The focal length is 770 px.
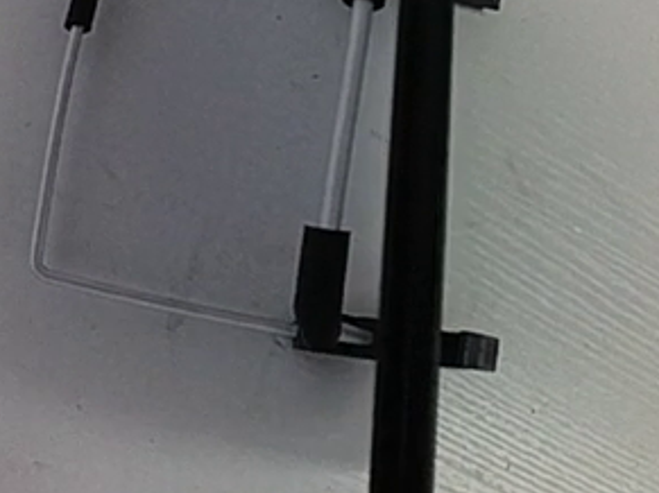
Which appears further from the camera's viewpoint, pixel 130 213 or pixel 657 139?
pixel 657 139

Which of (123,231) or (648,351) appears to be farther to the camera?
(648,351)

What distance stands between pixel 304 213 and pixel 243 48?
0.071 meters

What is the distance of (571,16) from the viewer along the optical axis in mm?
337

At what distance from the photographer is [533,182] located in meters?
0.316

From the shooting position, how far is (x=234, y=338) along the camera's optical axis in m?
0.279

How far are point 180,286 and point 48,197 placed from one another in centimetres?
5.9

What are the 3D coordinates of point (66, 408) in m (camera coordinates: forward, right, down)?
(0.262, -0.094, 0.059)

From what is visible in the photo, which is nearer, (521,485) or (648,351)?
(521,485)

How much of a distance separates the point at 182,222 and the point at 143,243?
0.016 meters

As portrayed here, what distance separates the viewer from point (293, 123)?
29.9 centimetres

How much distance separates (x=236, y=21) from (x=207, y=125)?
47 millimetres

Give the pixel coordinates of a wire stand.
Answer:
(159,125)

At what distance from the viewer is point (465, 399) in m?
0.292

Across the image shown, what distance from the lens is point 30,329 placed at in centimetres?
26.4

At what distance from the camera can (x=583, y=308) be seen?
310 mm

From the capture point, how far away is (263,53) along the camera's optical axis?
11.89 inches

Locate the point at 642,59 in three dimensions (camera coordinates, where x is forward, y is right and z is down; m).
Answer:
(0.341, 0.150, -0.088)
